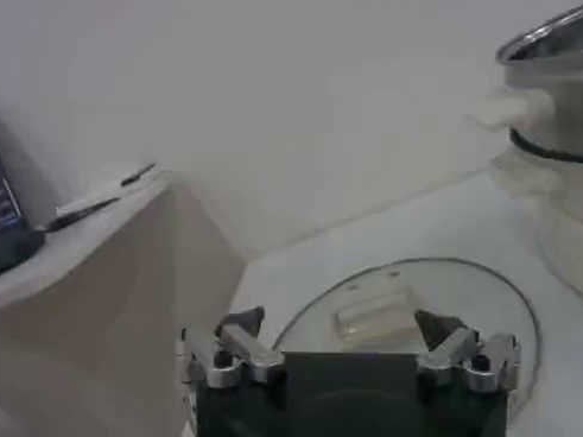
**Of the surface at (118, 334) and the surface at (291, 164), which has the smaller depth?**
the surface at (291, 164)

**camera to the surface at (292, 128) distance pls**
approximately 66.1 centimetres

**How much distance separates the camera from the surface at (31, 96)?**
approximately 69.3 centimetres

